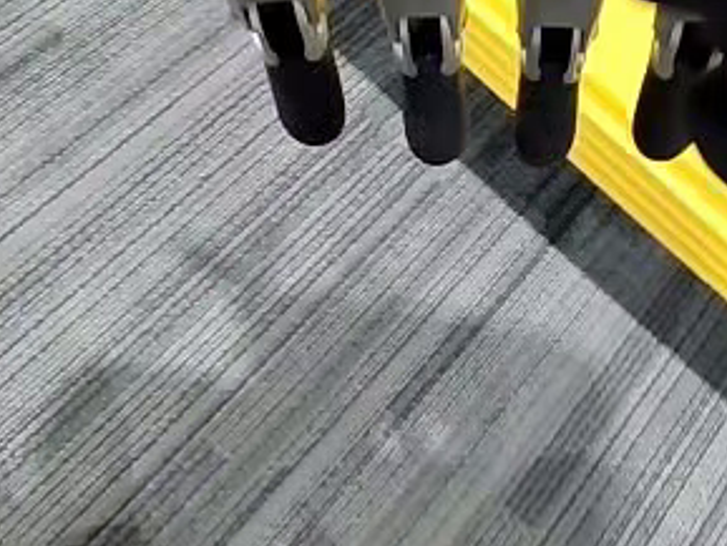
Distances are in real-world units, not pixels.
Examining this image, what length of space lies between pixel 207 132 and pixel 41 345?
0.584ft

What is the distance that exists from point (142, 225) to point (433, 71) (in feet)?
1.356

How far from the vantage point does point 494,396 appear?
510 mm

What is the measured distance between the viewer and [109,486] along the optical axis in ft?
1.624

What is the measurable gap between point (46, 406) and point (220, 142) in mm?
206

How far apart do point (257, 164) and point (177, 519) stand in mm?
243

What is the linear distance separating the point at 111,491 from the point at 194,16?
1.119 ft

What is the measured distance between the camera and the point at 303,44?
0.161 meters

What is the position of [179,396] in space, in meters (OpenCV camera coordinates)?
(-0.112, 0.079, 0.514)

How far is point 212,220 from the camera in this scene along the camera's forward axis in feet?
1.823

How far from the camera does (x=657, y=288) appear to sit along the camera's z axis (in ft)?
1.783

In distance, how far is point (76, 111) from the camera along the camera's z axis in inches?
23.14

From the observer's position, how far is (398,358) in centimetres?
51.9

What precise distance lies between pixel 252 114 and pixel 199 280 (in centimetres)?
12.9

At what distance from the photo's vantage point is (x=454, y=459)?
497mm

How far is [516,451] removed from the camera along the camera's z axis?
0.498 m

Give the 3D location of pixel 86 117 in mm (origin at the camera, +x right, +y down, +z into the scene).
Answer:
(-182, -104, 586)

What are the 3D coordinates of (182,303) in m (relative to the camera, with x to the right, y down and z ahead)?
(-0.114, 0.021, 0.535)
